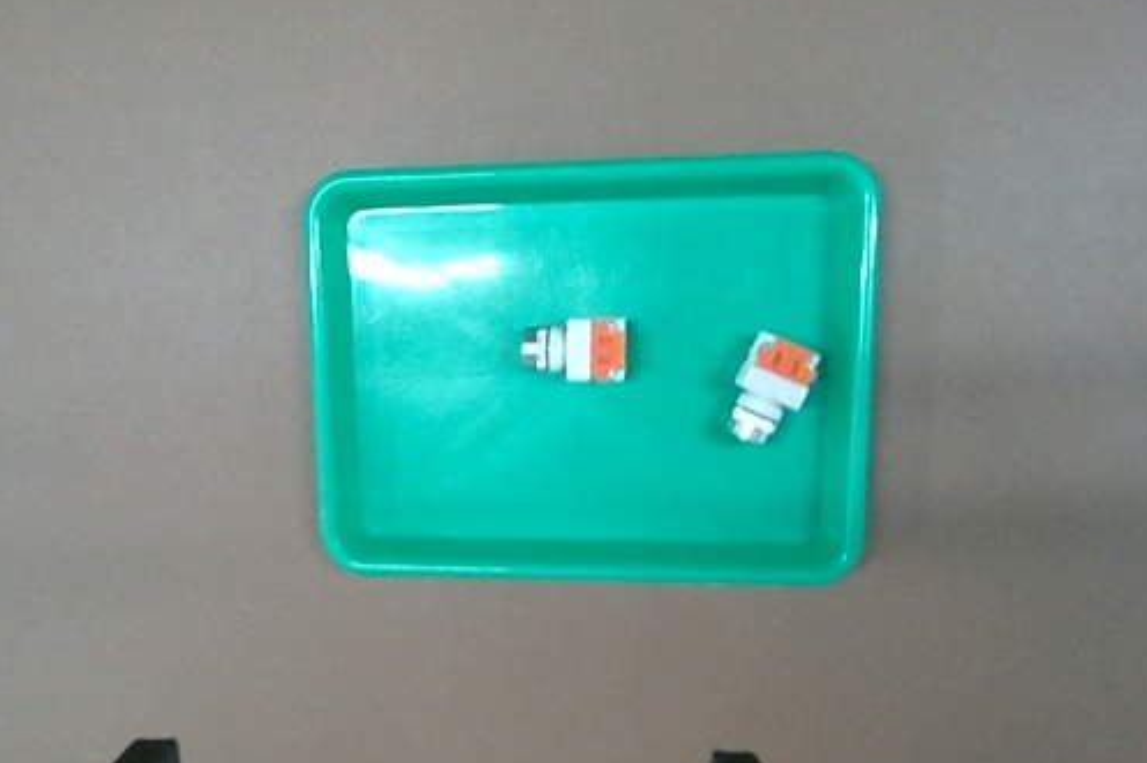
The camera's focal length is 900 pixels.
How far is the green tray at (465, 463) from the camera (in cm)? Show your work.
Physical span ≈ 33.5 cm
Edge pixels: (313, 367), (870, 367)
Span in the image = 870 − 313 = 557 px
Distance from the camera = focal length × physical span / span in the image = 900 × 33.5 / 557 = 54.1 cm
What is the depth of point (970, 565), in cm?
55.2
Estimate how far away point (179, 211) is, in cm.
57.8
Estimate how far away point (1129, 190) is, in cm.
50.4
